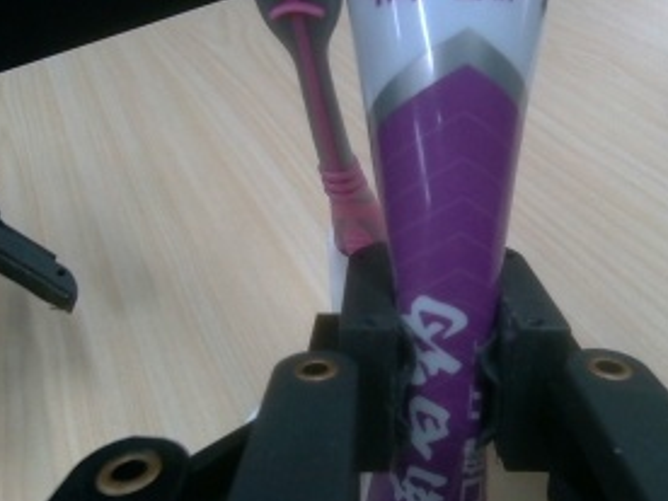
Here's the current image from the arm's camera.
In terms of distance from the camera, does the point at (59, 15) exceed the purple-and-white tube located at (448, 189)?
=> yes
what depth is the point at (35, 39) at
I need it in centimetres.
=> 51.3
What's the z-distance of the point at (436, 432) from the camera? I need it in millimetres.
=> 79
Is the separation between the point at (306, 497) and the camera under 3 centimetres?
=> no
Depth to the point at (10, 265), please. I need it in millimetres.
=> 215
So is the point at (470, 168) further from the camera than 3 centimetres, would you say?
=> yes
